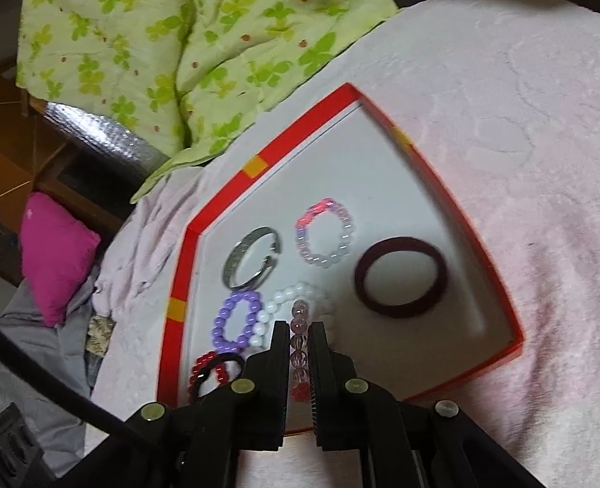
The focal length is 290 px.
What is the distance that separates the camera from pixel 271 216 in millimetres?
268

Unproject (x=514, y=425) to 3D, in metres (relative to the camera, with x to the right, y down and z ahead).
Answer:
(0.088, 0.073, 0.077)

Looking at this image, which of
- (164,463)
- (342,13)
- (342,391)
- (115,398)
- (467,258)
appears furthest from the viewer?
(342,13)

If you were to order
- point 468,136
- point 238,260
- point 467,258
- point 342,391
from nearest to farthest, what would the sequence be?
point 342,391, point 467,258, point 468,136, point 238,260

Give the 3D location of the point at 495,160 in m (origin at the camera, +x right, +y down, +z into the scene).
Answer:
(0.121, -0.052, 0.145)

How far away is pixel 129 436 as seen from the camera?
0.155 feet

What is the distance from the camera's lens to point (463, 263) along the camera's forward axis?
12.9cm

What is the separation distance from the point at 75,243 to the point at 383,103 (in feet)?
2.84

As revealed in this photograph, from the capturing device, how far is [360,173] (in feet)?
0.70

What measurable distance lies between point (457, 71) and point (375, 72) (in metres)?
0.12

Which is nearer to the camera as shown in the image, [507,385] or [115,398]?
[507,385]

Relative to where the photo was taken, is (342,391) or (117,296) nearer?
(342,391)

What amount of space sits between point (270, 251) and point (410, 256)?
0.403 feet

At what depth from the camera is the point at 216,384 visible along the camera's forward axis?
201mm

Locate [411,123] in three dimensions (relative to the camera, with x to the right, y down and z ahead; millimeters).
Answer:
(91, -98, 211)

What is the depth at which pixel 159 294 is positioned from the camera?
0.42 m

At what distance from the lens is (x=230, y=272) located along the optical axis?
0.27 meters

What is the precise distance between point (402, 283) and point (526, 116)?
14.5cm

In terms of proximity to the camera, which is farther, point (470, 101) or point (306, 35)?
point (306, 35)

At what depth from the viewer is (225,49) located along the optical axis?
0.57 m

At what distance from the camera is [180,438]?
6.0 cm

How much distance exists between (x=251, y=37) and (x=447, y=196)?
25.08 inches

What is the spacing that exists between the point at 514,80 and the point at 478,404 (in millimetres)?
221
